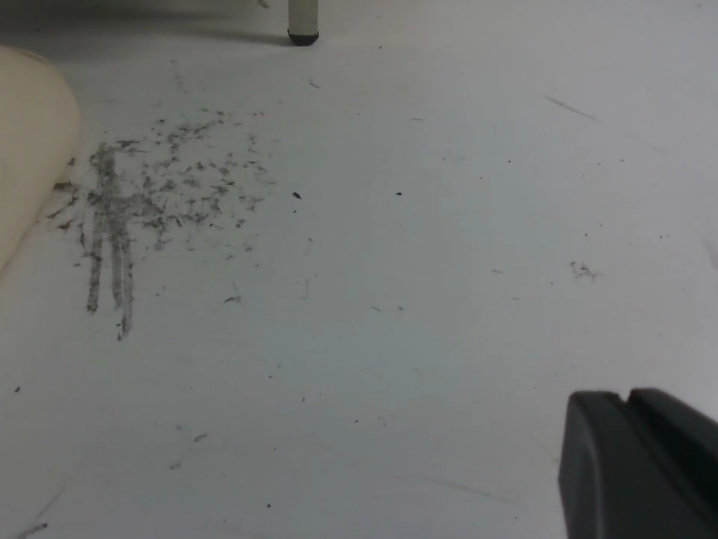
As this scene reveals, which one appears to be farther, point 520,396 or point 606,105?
point 606,105

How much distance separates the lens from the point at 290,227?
1.116 ft

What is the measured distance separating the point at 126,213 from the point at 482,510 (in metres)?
0.223

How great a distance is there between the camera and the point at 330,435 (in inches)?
10.02

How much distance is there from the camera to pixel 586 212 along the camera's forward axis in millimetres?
358

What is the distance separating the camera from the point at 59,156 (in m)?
0.350

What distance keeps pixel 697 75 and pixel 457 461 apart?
0.358 meters

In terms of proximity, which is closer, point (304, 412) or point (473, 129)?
point (304, 412)

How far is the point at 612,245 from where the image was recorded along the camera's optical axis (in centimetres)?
33.9

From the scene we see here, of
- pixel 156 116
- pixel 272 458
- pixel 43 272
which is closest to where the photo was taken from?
pixel 272 458

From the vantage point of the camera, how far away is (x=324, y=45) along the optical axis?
1.597 feet

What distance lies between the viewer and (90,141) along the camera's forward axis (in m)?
0.389

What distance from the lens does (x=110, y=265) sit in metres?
0.316

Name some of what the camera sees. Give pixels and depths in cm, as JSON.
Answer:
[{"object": "grey scuff", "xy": [147, 195], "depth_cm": 35.5}]

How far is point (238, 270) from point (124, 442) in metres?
0.098

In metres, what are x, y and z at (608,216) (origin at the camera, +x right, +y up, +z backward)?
(0.130, 0.027, -0.357)

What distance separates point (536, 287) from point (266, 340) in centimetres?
12.7

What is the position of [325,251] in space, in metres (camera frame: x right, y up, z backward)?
(-0.016, 0.009, -0.329)
